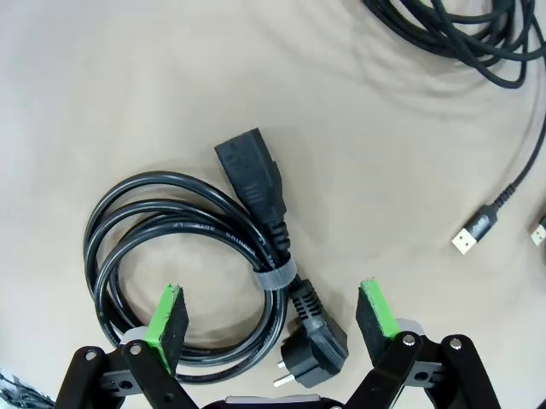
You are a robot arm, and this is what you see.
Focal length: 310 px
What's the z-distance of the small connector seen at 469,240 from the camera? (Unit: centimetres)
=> 16.7
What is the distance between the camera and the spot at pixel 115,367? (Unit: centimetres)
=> 8.7
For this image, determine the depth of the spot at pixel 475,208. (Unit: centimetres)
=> 16.7
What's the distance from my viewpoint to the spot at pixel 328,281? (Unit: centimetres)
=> 17.9
